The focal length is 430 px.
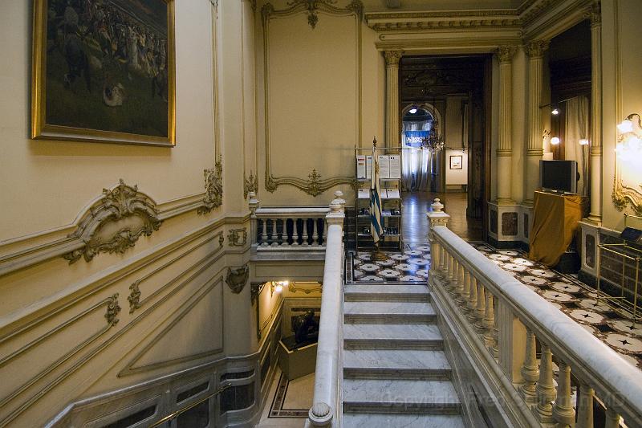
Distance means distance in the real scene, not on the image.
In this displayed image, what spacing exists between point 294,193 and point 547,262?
167 inches

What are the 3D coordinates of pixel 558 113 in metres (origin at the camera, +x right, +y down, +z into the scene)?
(5.09, -2.15, 9.31)

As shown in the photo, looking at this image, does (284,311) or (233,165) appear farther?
(284,311)

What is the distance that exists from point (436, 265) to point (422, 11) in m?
4.63

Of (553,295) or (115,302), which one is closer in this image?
(115,302)

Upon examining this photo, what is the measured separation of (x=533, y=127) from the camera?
297 inches

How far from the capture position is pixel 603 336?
4.16 metres

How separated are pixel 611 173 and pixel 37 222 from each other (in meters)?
6.15

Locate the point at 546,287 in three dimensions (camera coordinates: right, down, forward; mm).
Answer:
(2954, 965, 5676)

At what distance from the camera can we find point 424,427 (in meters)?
3.49

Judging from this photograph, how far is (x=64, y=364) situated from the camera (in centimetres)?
274

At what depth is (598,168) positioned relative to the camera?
5.78 meters

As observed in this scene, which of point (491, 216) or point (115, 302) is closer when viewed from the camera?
point (115, 302)

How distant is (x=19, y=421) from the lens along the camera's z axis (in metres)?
2.35

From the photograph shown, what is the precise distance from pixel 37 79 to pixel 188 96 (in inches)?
93.0

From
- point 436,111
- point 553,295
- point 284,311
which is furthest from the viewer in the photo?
point 436,111

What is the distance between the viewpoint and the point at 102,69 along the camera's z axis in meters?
3.06

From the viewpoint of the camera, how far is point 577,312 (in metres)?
4.79

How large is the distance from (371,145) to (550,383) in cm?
565

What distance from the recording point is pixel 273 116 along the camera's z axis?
25.0ft

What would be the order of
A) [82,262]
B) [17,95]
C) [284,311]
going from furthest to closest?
[284,311]
[82,262]
[17,95]

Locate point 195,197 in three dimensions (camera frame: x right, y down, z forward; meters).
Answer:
(-1.43, -0.18, 4.93)

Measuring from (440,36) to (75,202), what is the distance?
6.72m
